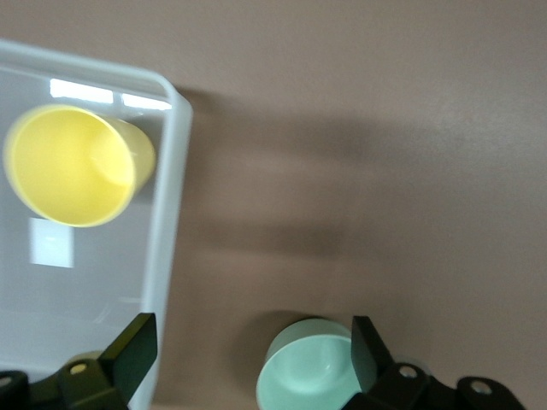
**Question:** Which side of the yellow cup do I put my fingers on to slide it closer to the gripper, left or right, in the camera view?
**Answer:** left

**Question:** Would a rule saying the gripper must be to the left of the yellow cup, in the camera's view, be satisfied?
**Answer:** no

